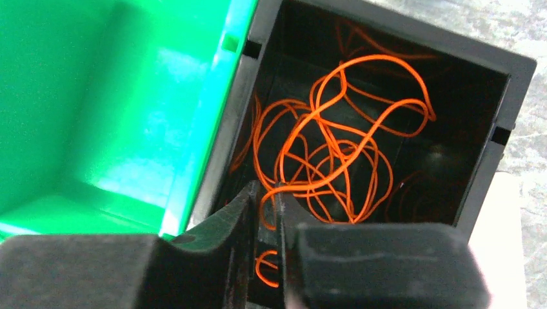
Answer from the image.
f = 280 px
Will moving the gripper forward by 2.8 in overshoot the black bin at (451, 96) at the fingertips?

Yes

Taking the black bin at (451, 96) as the fixed target, in which direction, right or left, must the green bin at (117, 96) travel within the frame?

Right

